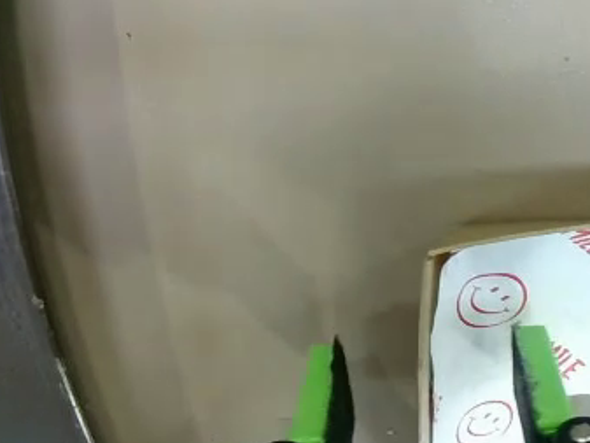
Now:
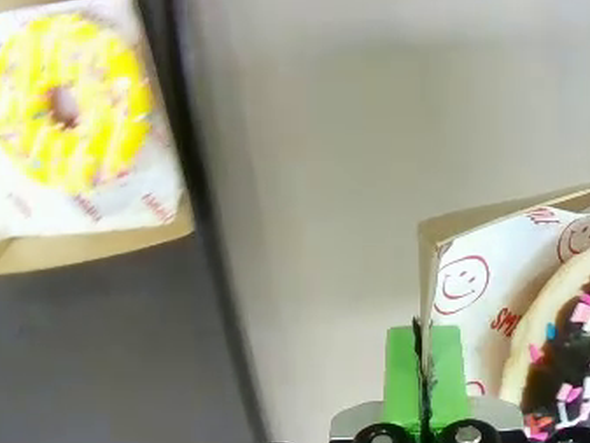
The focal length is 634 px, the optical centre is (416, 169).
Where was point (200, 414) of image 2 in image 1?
out of view
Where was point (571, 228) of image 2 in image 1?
moved
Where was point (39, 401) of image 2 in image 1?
out of view
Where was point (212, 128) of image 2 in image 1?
out of view
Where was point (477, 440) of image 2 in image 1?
on the gripper
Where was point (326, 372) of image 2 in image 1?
out of view
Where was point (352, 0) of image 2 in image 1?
out of view
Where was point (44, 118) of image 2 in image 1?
out of view
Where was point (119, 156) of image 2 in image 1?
out of view
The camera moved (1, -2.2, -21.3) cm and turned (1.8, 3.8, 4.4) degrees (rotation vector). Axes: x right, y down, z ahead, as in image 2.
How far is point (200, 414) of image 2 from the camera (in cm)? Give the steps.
Match in image 1: out of view, so can't triangulate
Depth by eye ≈ 38.0 cm
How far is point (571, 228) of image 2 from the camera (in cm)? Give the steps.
Match in image 1: it moved, so can't triangulate
Depth by eye ≈ 15.5 cm
